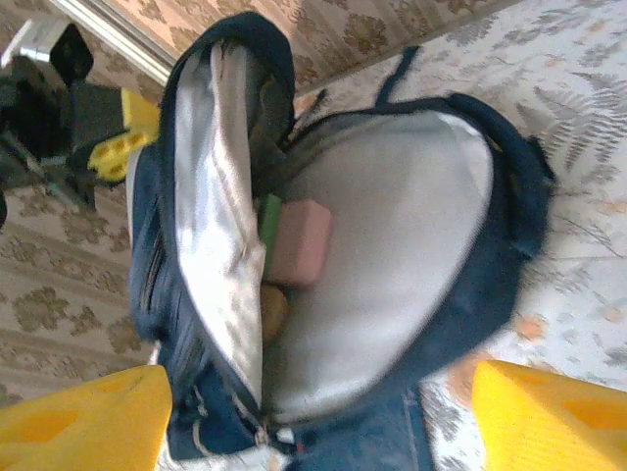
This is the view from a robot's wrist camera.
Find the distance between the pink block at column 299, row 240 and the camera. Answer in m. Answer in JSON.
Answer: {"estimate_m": 0.317}
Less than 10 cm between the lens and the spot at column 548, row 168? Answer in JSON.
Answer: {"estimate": false}
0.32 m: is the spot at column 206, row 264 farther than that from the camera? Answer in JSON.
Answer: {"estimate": false}
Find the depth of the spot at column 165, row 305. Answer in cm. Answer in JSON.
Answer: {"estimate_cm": 24.9}
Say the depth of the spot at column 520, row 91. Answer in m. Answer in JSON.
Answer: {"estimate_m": 0.358}
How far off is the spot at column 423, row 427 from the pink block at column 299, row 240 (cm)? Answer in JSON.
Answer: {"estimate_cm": 17.0}
